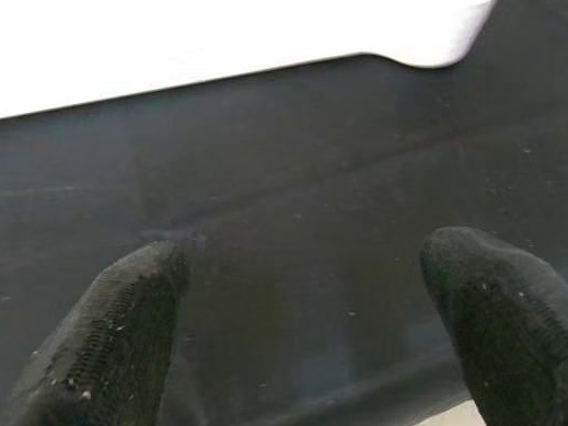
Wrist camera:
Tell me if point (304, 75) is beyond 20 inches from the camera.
no

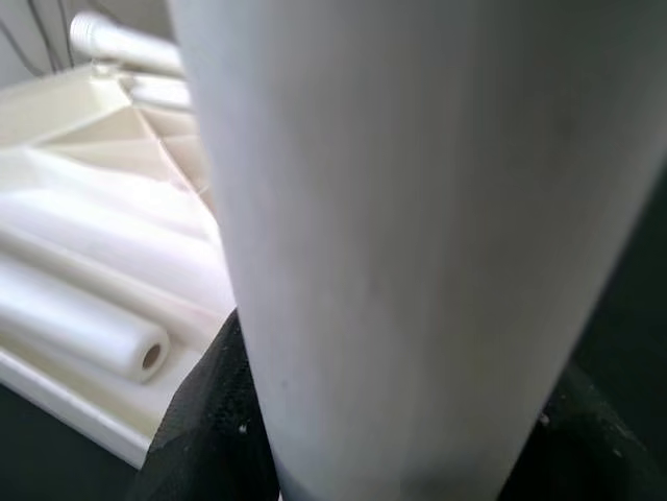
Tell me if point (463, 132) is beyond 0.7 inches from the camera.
yes

